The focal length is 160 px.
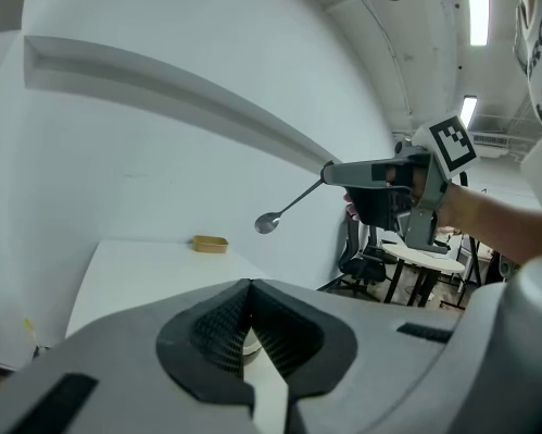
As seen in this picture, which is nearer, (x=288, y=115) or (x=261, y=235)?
(x=288, y=115)

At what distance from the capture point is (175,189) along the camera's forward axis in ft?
2.234

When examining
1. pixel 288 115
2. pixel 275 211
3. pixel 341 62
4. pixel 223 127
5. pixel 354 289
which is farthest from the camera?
pixel 354 289

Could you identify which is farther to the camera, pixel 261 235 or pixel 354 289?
pixel 354 289

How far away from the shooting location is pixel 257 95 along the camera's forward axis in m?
0.704

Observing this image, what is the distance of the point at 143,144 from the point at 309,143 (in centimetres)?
106.9

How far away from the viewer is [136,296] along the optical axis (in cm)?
32.0

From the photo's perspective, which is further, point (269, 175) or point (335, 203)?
point (335, 203)

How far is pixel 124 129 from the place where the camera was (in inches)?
18.27

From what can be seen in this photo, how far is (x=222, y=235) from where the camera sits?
0.912 meters

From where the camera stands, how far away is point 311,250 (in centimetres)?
165.0

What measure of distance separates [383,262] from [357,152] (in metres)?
1.614

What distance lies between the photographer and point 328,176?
21.0 cm

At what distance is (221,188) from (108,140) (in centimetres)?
58.9

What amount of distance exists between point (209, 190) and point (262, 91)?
0.602m

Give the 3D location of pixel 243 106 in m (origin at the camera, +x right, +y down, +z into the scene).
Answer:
(-0.129, -0.573, 0.726)

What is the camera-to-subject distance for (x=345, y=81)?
1378mm

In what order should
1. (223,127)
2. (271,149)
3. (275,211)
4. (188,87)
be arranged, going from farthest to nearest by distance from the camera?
(275,211), (271,149), (223,127), (188,87)

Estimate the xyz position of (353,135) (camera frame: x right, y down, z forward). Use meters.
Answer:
(0.929, -0.868, 1.599)

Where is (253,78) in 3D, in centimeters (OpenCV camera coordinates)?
(-7.1, -70.1, 66.3)

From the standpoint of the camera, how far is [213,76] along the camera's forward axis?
527 mm

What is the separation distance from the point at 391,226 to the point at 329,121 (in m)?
1.325

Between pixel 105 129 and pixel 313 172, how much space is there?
1.453 metres
